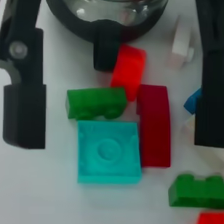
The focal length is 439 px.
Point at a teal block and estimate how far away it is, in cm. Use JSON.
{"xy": [108, 151], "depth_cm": 22.6}
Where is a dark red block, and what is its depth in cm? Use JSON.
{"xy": [155, 126], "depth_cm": 23.7}
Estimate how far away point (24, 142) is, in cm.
13.5
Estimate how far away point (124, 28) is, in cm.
24.3
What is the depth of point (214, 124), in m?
0.160
